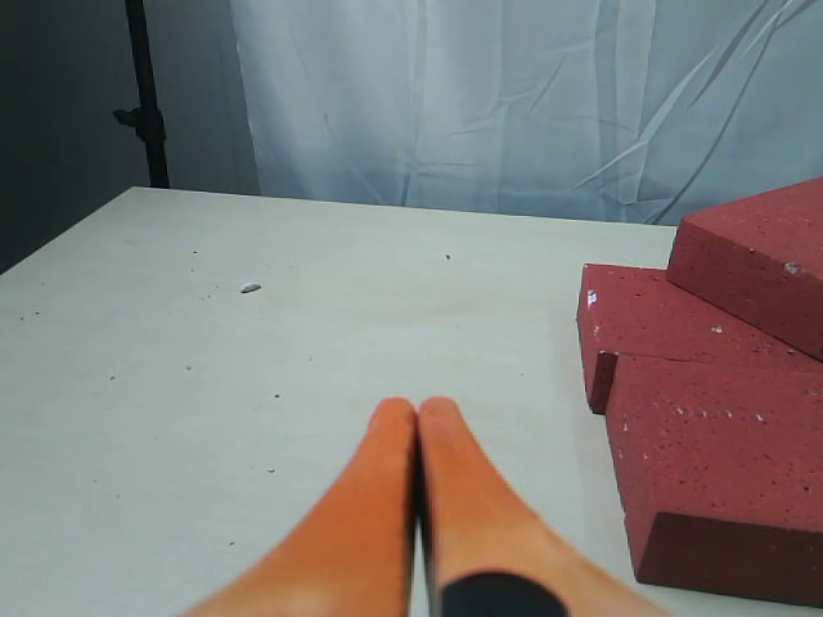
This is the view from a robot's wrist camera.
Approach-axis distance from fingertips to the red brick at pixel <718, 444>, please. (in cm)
about 16.6 cm
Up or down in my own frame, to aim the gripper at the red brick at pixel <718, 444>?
down
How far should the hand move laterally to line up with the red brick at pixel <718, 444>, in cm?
right 15.1 cm
